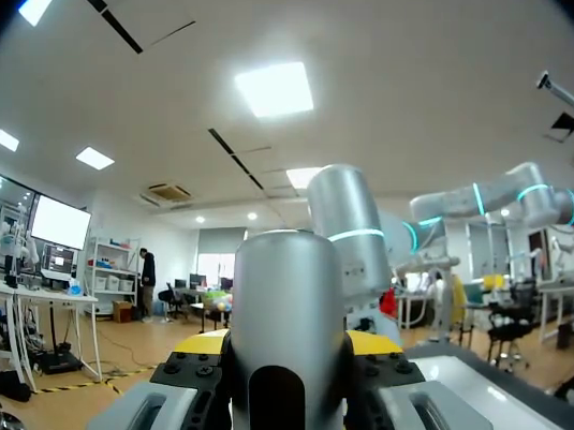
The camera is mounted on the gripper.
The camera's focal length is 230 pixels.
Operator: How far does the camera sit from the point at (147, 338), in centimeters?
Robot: 257.4 cm
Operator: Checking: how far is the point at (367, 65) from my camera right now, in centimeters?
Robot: 153.6 cm
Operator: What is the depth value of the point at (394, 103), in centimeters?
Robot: 190.2 cm
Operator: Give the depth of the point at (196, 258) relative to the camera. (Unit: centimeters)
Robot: 563.1 cm
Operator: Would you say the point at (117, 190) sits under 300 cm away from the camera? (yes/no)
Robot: No
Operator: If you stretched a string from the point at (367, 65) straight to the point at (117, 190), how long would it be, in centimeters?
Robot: 464.4 cm
